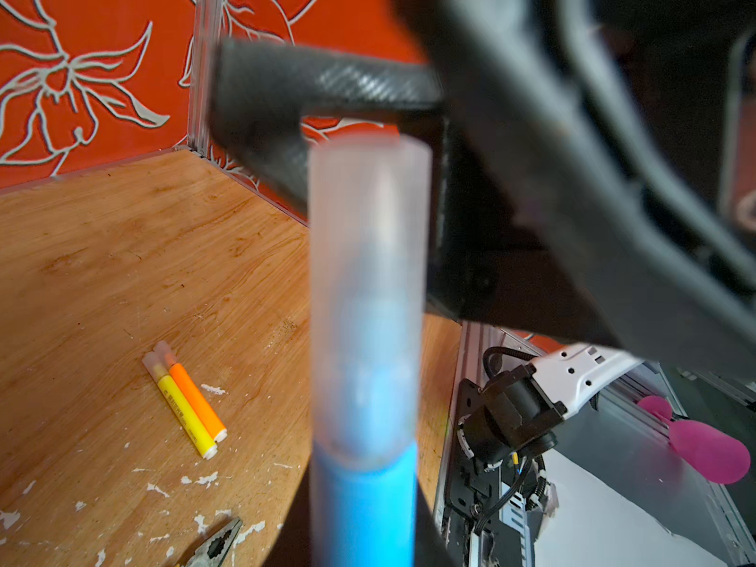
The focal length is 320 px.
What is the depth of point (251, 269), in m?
0.538
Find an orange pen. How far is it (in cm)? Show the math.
Pixel: (194, 399)
Opposite edges: (158, 342), (222, 439)
Span in the image = sqrt((222 - 158)^2 + (439 - 342)^2) = 116 px
True span: about 13.4 cm
Depth = focal length * true span / span in the image = 320 * 13.4 / 116 = 37.0 cm
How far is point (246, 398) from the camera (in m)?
0.387
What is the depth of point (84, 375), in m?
0.338
